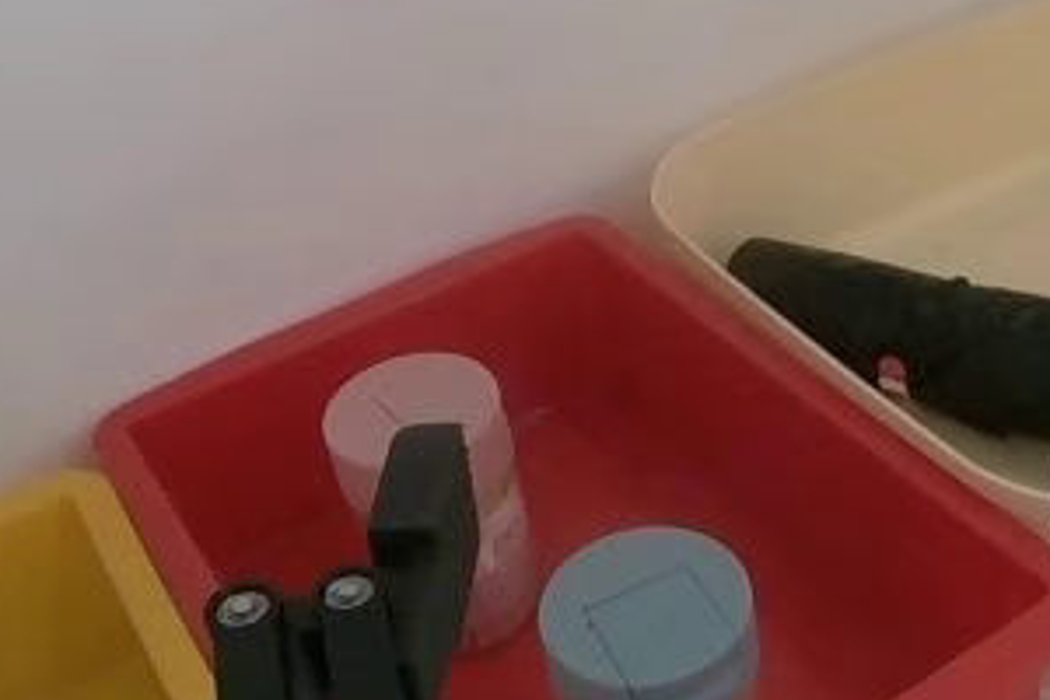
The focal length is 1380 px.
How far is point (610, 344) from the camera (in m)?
0.494
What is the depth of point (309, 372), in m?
0.444
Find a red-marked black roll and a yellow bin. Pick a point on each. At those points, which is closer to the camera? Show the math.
Red-marked black roll: pixel (1006, 362), depth ≈ 46.0 cm
Yellow bin: pixel (36, 603), depth ≈ 40.1 cm
Depths: 40.1 < 46.0
Answer: yellow bin
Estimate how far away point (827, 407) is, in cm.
39.3
